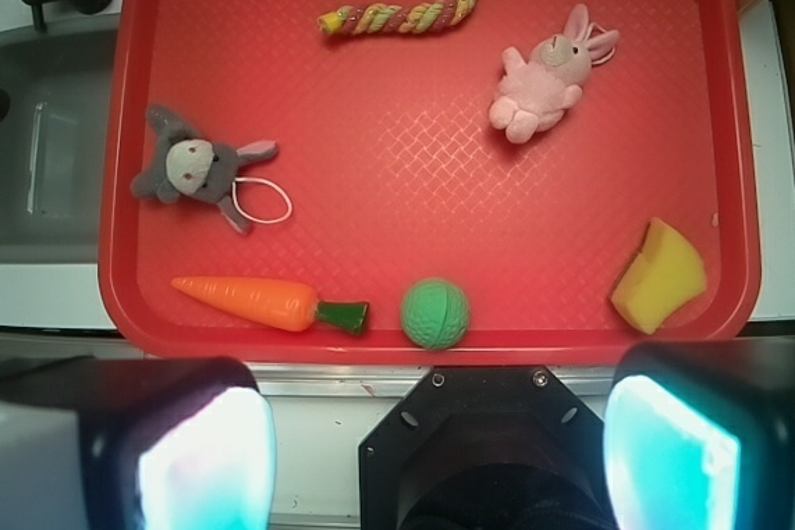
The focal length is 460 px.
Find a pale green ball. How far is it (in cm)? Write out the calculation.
Position in the image: (435, 312)
Opposite edges: (435, 280), (435, 349)
Span in pixels = 349 − 280 = 69 px
Physical span ≈ 3.7 cm
Distance = focal length × physical span ÷ span in pixels = 460 × 3.7 ÷ 69 = 24.7 cm
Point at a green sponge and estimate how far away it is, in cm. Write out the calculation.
Position in the image: (660, 278)
Opposite edges: (637, 330), (687, 239)
Span in pixels = √((687 − 637)² + (330 − 239)²) = 104 px
Physical span ≈ 5.8 cm
Distance = focal length × physical span ÷ span in pixels = 460 × 5.8 ÷ 104 = 25.7 cm
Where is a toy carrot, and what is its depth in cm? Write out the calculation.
Position in the image: (258, 301)
Opposite edges: (265, 324), (272, 280)
Span in pixels = √((272 − 265)² + (324 − 280)²) = 45 px
Physical span ≈ 2.6 cm
Distance = focal length × physical span ÷ span in pixels = 460 × 2.6 ÷ 45 = 26.6 cm
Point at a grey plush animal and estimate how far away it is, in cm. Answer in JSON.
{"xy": [194, 170], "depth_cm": 26.8}
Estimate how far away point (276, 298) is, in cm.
26.9
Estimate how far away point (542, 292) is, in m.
0.282
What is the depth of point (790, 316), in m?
0.281
